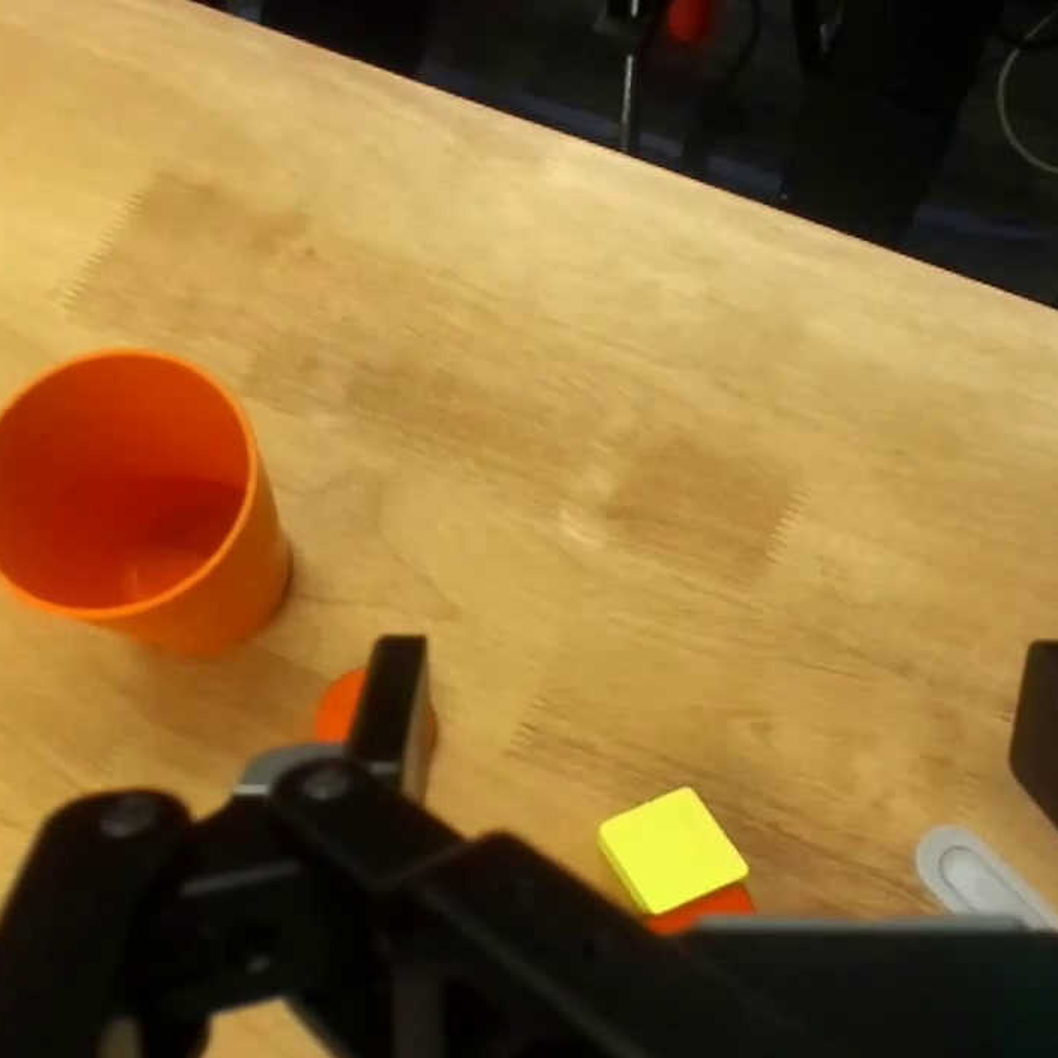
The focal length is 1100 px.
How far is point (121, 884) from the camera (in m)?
0.10
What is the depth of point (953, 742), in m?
0.34
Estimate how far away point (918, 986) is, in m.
0.09
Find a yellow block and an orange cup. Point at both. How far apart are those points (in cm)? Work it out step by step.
Yellow block: at (667, 848), depth ≈ 30.2 cm
Orange cup: at (131, 539), depth ≈ 36.6 cm
Difference in the image plane ≈ 18.9 cm
Depth difference = 36.6 - 30.2 = 6.4 cm
Straight-line distance = √(difference in the image plane² + depth difference²) = √(18.9² + 6.4²) = 20.0 cm
